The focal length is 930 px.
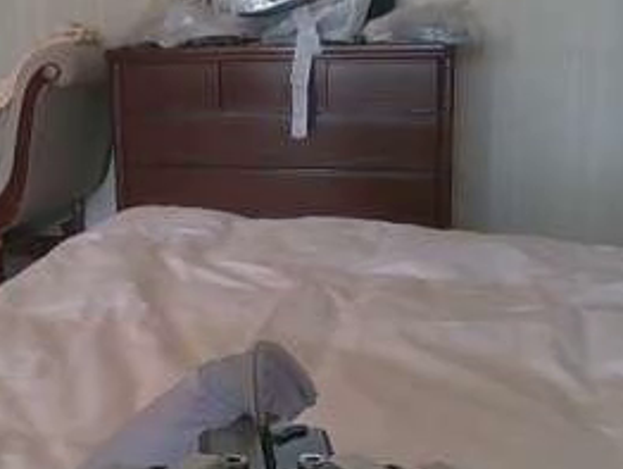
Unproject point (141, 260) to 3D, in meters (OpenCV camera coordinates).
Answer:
(-0.263, 0.040, 1.419)

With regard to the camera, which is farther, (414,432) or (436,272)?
(436,272)

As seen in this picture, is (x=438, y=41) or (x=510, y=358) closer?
(x=510, y=358)

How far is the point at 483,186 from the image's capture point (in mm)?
3560

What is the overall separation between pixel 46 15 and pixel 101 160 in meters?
0.66

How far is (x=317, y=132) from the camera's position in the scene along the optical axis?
3110 millimetres

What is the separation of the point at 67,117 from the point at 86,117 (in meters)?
0.15

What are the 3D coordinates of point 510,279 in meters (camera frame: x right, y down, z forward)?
(0.280, 0.064, 1.368)

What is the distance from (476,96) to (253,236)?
2108mm

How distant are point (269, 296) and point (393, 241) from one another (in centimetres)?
34.0

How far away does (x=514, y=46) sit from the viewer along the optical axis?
11.254 feet

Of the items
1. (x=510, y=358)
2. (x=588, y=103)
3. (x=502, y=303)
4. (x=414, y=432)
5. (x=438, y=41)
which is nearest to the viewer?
(x=414, y=432)

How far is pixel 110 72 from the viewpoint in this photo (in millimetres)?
3192

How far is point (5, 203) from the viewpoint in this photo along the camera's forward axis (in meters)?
3.09

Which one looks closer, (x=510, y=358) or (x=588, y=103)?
(x=510, y=358)

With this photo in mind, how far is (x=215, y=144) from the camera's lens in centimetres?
318.4

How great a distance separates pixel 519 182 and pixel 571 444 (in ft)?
9.11

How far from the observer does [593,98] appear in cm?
342.6

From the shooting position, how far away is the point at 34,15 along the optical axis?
12.220 feet

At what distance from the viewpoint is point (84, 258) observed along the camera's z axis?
140.7cm

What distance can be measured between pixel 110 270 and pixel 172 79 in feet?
6.26

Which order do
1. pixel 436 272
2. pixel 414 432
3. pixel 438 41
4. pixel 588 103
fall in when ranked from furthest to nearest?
pixel 588 103, pixel 438 41, pixel 436 272, pixel 414 432

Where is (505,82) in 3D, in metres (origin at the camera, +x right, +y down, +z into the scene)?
(0.695, -0.554, 3.465)
